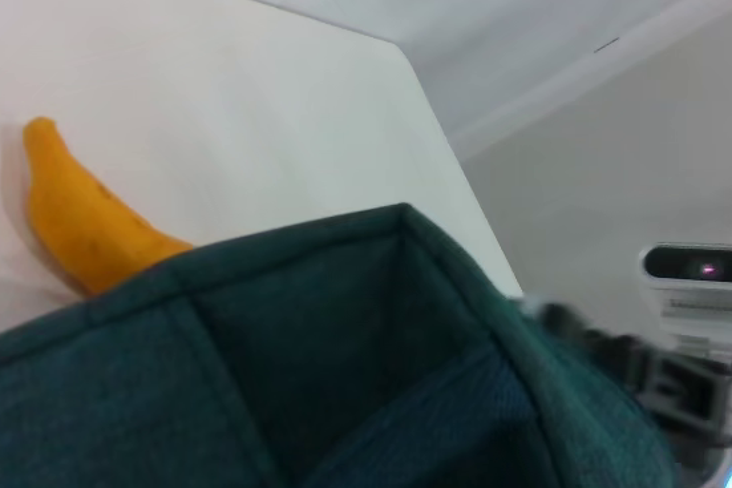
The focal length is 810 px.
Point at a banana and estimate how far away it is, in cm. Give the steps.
Pixel: (80, 216)
Endpoints: (48, 253), (107, 188)
Size in the image = sqrt((107 - 48)^2 + (253 - 188)^2) = 88 px
Real size: about 3.7 cm
Depth = focal length * real size / size in the image = 810 * 3.7 / 88 = 34.1 cm
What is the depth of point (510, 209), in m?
1.706
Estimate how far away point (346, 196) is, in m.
0.614
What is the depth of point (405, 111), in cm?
80.2
